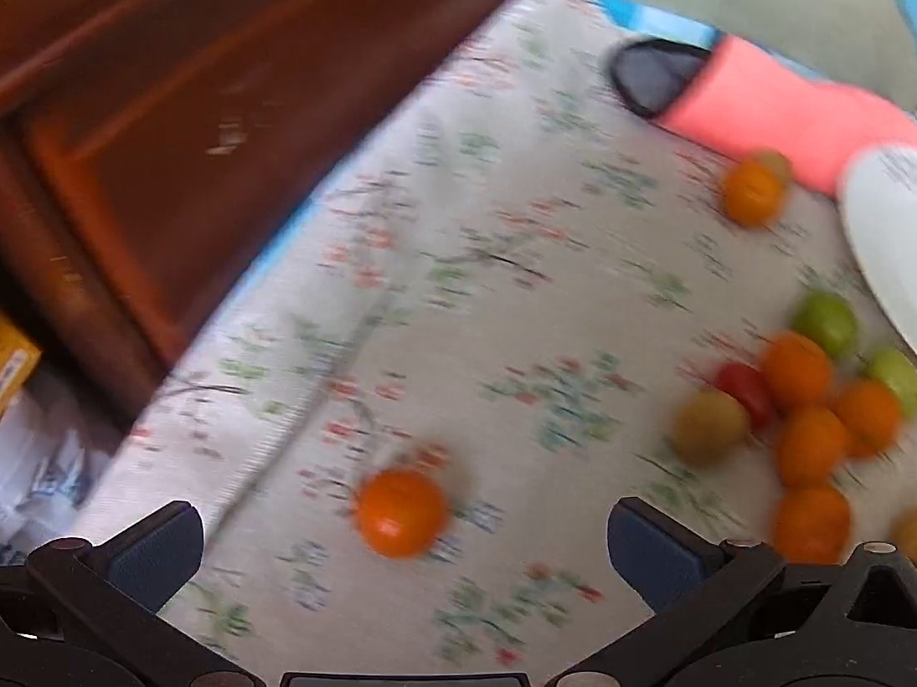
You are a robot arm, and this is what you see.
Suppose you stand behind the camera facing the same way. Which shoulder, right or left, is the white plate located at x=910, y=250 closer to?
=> Right.
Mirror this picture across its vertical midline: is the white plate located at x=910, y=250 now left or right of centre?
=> Left.
